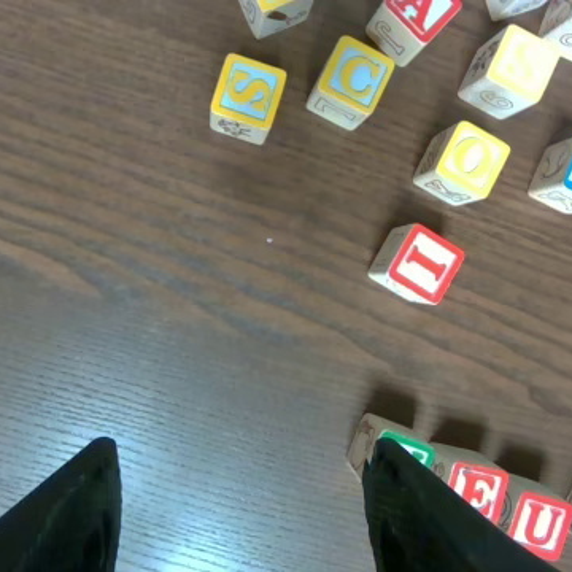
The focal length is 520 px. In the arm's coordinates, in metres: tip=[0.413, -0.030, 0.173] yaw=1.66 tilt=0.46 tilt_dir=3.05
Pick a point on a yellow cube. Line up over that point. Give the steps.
Yellow cube: pixel (251, 81)
Going straight down, the gripper lands at: (205, 349)
Gap right in the picture: about 0.020 m
Gap up in the picture: about 0.130 m
Picture right, in the arm's axes = (cos(yaw), sin(yaw)) = (cos(1.66), sin(1.66)) = (-0.089, 0.996)
Picture up, in the arm's axes = (-sin(yaw), cos(yaw)) = (-0.996, -0.089)
Move = gap right * picture right + gap up * picture up = 0.020 * (-0.089, 0.996) + 0.130 * (-0.996, -0.089) = (-0.131, 0.008) m
Goal = tip + move = (0.413, -0.030) + (-0.131, 0.008) = (0.282, -0.022) m
Distance to move = sqrt((-0.131)^2 + 0.008^2) = 0.131 m
Lined up before moving (within 0.02 m)? 0.131 >= 0.02, so no
